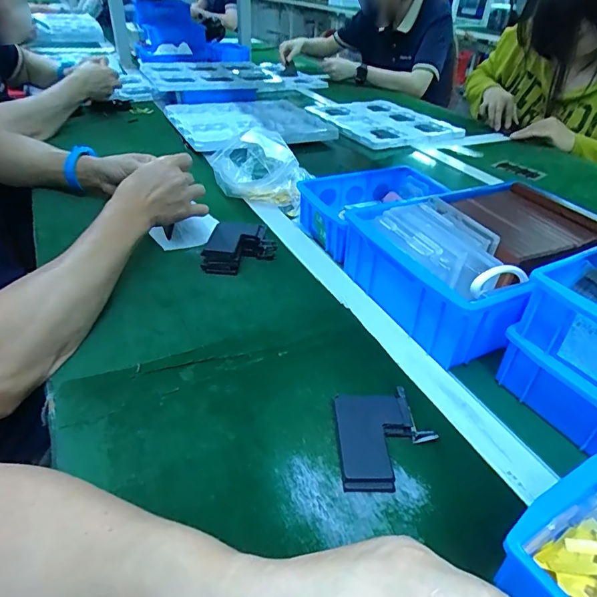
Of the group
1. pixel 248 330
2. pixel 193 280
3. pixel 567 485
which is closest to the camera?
pixel 567 485

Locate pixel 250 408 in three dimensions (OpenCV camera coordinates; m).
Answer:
(-0.040, 0.093, 0.366)

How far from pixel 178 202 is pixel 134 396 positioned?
25.2 centimetres

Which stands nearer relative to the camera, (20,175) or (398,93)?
(20,175)

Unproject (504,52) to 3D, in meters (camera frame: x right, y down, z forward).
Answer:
(0.590, -0.704, 1.242)

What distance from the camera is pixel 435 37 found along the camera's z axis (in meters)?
1.555

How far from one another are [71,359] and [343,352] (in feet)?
0.833

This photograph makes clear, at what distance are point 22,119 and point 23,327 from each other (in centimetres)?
67.4

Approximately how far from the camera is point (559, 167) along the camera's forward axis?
94.5 centimetres

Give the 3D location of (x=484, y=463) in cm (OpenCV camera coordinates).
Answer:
(14.5, 12.9, 33.9)

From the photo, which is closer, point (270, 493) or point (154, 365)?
point (270, 493)

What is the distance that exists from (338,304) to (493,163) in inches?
26.06

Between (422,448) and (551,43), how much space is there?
41.99 inches

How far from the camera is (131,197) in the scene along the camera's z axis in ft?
1.594

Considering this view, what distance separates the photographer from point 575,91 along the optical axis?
1059mm

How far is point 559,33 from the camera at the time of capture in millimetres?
965

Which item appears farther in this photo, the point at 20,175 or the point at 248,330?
the point at 20,175

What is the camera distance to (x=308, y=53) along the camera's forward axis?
1738 millimetres

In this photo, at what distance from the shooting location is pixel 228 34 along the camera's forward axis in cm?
208.9

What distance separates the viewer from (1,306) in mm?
360

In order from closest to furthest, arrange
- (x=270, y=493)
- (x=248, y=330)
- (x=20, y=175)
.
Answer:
(x=270, y=493) < (x=248, y=330) < (x=20, y=175)

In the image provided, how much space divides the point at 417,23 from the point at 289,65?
0.499 metres

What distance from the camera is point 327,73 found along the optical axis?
5.222ft
